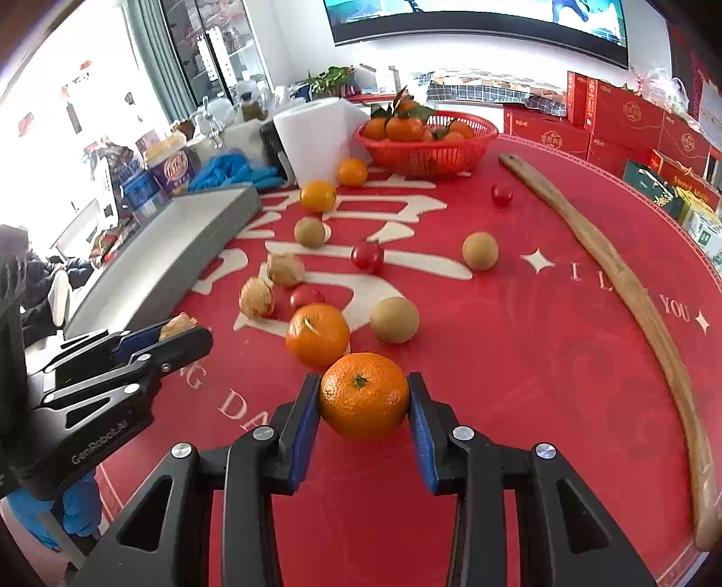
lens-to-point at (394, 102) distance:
0.254 m
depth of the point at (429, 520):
0.096 m
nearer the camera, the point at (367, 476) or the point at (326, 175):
the point at (367, 476)
